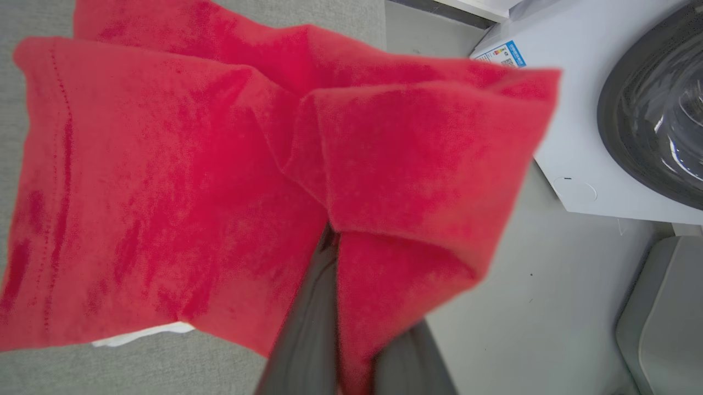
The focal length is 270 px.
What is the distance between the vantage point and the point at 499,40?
58.1 centimetres

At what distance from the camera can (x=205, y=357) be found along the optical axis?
176mm

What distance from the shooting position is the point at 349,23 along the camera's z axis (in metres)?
0.205

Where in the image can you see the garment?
(165, 164)

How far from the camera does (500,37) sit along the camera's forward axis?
587 millimetres

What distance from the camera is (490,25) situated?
661mm

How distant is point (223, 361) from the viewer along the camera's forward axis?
180mm

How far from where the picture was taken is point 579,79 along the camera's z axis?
494 mm
